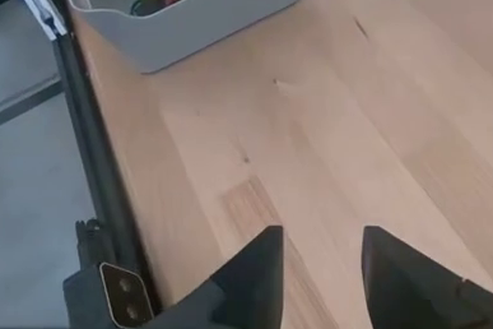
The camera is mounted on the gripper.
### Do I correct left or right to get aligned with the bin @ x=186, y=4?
left

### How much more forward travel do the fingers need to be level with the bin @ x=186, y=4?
26.2 cm

